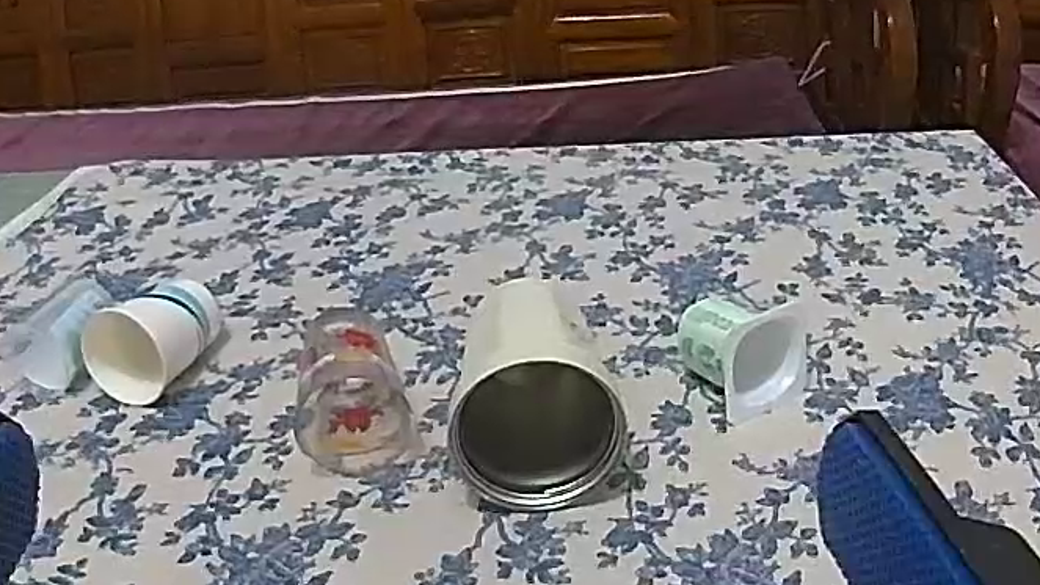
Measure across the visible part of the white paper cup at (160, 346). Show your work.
Actual size ≈ 6.3 cm
Edge pixels: (118, 304), (186, 372)
Size in pixels = √((186 - 118)² + (372 - 304)²) = 96 px
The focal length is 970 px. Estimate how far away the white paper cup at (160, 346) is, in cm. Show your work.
Depth = focal length · actual size / size in pixels = 970 · 6.3 / 96 = 63.7 cm
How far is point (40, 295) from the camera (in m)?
0.785
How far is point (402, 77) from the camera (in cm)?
166.3
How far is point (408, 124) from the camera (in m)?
1.462
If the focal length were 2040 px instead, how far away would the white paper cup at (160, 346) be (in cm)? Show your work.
Depth = focal length · actual size / size in pixels = 2040 · 6.3 / 96 = 133.9 cm
